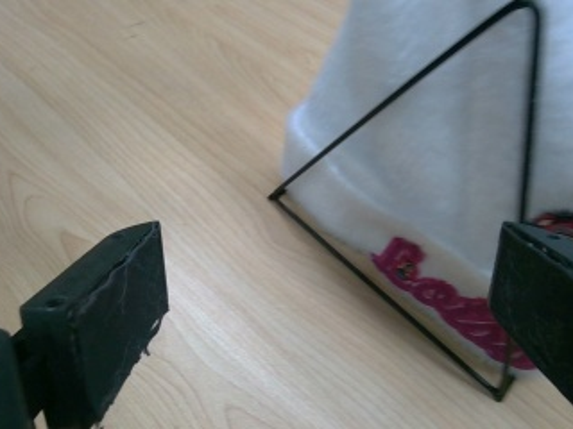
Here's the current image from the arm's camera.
1. So is pixel (495,379) further from the camera than 14 centimeters, would you say?
Yes
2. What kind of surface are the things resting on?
They are on a light surface with a wood-grain pattern.
3. Determine whether the point near (455,297) or pixel (319,240) is closer to the camera.
point near (455,297)
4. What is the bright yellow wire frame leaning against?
The wire frame is black, not yellow; it's by a white cloth item.
5. Estimate the camera's range to the point near (473,134). [cm] Number only.
16.8
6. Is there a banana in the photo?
No, there isn't.
